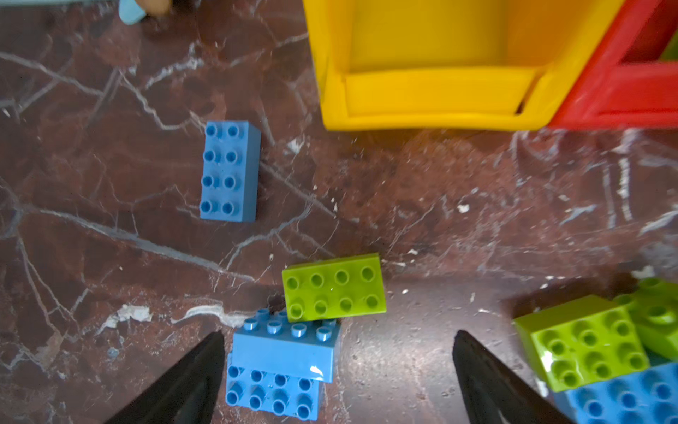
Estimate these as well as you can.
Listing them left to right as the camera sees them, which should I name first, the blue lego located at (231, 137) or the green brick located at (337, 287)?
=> the blue lego
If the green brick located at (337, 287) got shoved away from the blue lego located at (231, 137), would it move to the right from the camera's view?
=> yes
